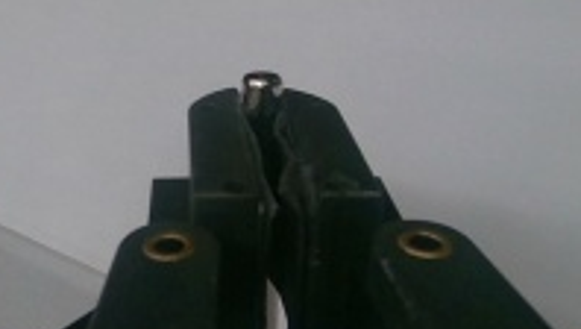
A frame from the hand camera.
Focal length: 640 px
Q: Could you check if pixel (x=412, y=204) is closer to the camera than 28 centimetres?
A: Yes
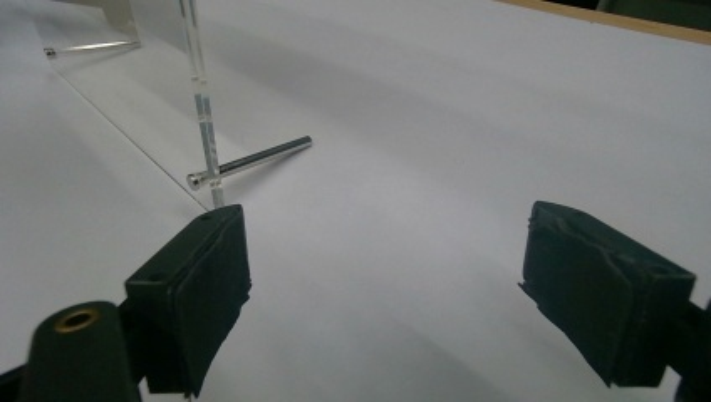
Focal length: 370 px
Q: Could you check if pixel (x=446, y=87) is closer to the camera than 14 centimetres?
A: No
